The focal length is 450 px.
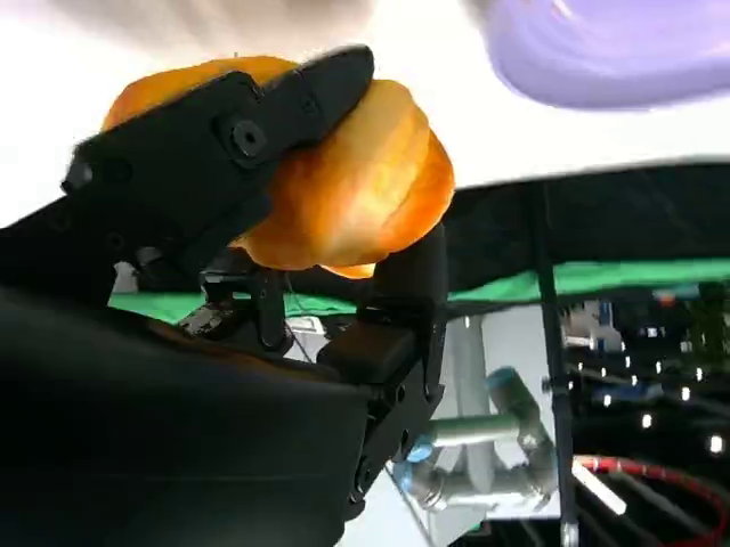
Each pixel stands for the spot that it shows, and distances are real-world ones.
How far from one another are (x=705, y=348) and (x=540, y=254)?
3.67 m

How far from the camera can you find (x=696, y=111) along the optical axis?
30.1cm

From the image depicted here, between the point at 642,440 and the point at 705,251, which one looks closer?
the point at 705,251

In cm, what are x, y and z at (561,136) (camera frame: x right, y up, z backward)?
(14.4, 10.4, -32.6)

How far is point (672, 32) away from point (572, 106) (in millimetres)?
46

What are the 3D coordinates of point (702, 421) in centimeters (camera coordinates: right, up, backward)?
(275.5, -117.8, -362.0)

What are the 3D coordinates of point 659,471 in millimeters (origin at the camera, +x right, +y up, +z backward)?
(2431, -1604, -3652)

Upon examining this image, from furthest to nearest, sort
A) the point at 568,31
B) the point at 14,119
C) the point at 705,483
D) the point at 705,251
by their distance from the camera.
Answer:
the point at 705,483 → the point at 705,251 → the point at 14,119 → the point at 568,31

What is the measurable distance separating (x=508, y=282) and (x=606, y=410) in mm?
3777

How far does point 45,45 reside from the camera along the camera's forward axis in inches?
6.93

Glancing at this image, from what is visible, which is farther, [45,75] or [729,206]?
[729,206]

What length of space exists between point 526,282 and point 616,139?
429mm

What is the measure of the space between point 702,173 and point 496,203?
321mm

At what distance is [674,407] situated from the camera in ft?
12.07

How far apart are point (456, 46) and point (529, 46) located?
0.112 ft

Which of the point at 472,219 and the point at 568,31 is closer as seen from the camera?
the point at 568,31

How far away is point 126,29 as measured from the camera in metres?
0.17

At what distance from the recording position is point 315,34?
184 mm

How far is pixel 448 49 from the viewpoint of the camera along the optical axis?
201 mm

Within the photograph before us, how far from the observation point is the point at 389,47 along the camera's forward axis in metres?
0.20

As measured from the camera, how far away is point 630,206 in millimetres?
707

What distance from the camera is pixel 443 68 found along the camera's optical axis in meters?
0.22

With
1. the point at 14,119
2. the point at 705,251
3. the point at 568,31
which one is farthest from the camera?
the point at 705,251
